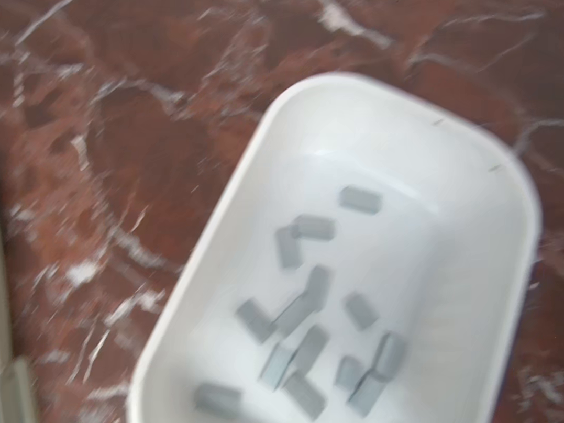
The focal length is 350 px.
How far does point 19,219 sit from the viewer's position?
236mm

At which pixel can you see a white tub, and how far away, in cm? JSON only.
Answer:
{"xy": [332, 82], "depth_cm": 23.4}

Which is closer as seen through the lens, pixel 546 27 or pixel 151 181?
pixel 151 181

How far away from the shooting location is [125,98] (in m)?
0.28

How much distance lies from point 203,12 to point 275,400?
30.5 cm

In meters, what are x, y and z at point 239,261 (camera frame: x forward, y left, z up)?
(0.249, 0.032, -0.034)

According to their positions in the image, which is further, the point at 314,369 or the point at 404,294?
the point at 404,294

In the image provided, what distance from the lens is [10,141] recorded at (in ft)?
0.84

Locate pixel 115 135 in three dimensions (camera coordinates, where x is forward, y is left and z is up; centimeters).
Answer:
(27.2, 13.4, 5.6)

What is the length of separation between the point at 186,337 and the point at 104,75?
0.22 m

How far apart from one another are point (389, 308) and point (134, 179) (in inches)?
8.10

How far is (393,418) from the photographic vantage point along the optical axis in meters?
0.22

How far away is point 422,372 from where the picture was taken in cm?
22.7

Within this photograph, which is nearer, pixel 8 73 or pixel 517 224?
pixel 517 224

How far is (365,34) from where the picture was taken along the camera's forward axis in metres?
0.34

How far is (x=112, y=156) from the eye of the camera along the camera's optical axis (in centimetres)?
26.6

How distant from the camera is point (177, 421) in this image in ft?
0.62

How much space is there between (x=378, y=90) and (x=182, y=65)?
6.47 inches
